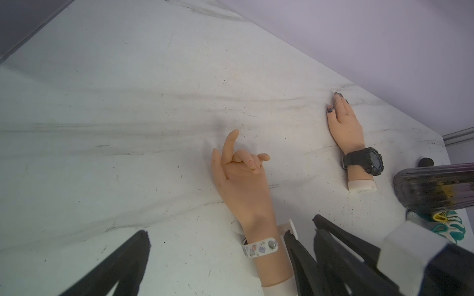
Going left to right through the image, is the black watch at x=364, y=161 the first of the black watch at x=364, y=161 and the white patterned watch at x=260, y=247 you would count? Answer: No
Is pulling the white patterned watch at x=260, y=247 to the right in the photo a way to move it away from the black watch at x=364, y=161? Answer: No
